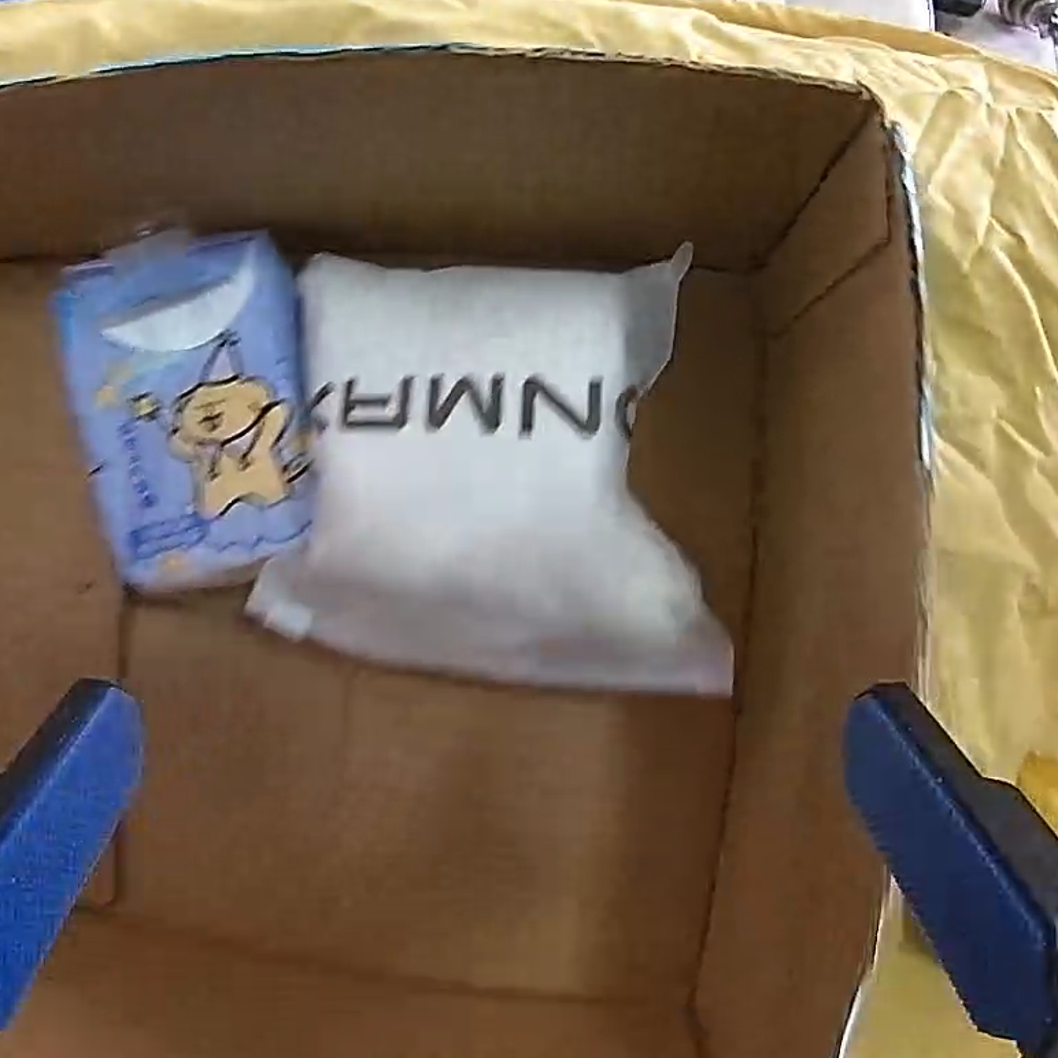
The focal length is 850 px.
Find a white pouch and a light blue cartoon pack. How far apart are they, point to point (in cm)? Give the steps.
White pouch: at (483, 540), depth ≈ 19.1 cm
Light blue cartoon pack: at (178, 329), depth ≈ 23.0 cm
Gap across the image ≈ 10.4 cm
Depth gap = 23.0 − 19.1 = 3.9 cm
Straight-line distance = √(gap across the image² + depth gap²) = √(10.4² + 3.9²) = 11.1 cm
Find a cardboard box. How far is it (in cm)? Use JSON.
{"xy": [407, 942], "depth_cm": 24.0}
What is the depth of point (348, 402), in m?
0.200
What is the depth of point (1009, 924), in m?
0.063
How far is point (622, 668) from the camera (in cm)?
20.4
